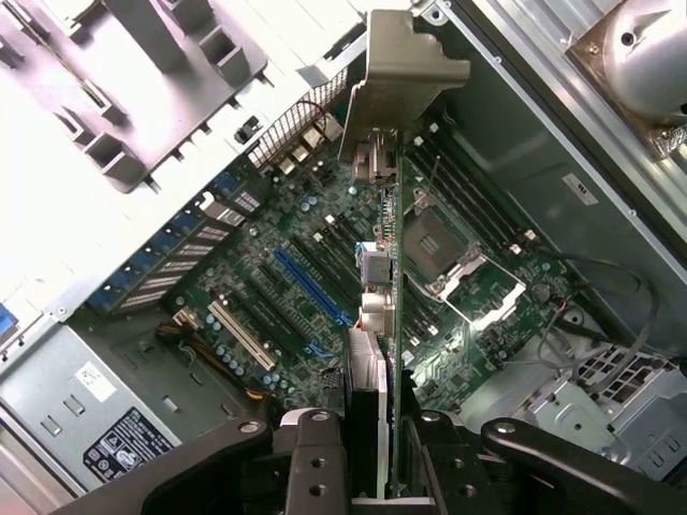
which of the gpu @ 383,322 and the motherboard @ 268,258 does the camera see from farther away
the motherboard

What's the camera's distance to point 268,116?
27.3 cm

Tell me how far into the scene point 72,16 sits, measured from the camera.
41.1 cm

Could you check if the open processor socket @ 440,241 is closer to the camera than 24 cm?
no

For my depth test, please say which of point 625,497 and point 112,350 is the farther object.
point 112,350

